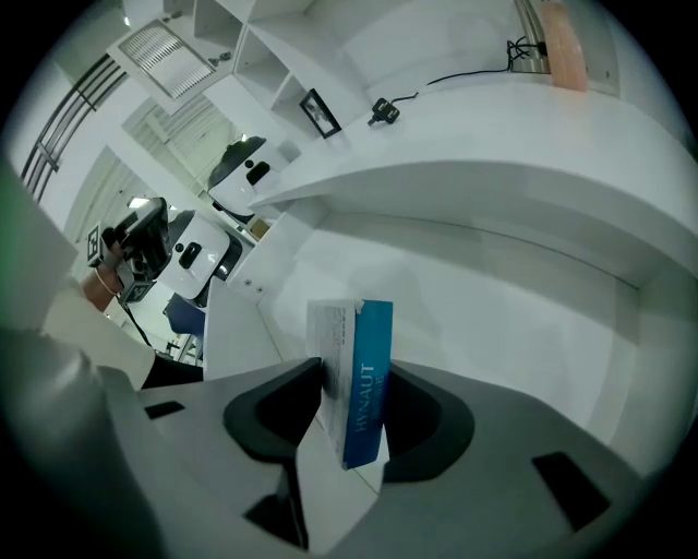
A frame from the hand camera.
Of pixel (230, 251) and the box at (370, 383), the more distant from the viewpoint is pixel (230, 251).
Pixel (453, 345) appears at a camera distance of 5.0 inches.
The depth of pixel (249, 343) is 8.1 inches.
